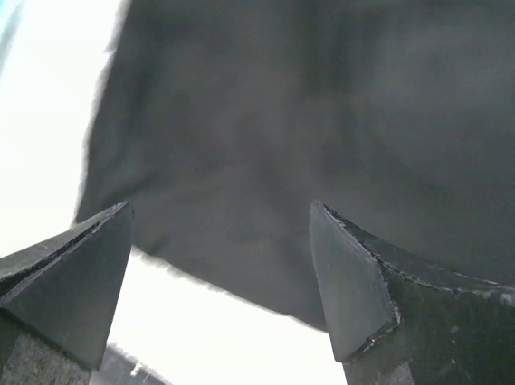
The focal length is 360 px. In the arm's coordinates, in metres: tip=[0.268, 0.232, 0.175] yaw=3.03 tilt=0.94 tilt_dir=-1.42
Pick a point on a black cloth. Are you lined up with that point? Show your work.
Black cloth: at (281, 79)
Going straight down, the gripper lands at: (293, 192)
Offset right in the picture ≈ -0.010 m
Offset up in the picture ≈ 0.097 m
Picture right, in the arm's axes = (cos(yaw), sin(yaw)) = (cos(3.03), sin(3.03)) = (-0.994, 0.111)
Picture up, in the arm's axes = (-sin(yaw), cos(yaw)) = (-0.111, -0.994)
Move = offset right × picture right + offset up × picture up = -0.010 × (-0.994, 0.111) + 0.097 × (-0.111, -0.994) = (-0.001, -0.098) m
New position = tip + move = (0.268, 0.232) + (-0.001, -0.098) = (0.267, 0.134) m
Length of the move = √((-0.001)² + (-0.098)²) = 0.098 m
Lined up (within 0.02 m)? 0.098 ≥ 0.02, so no
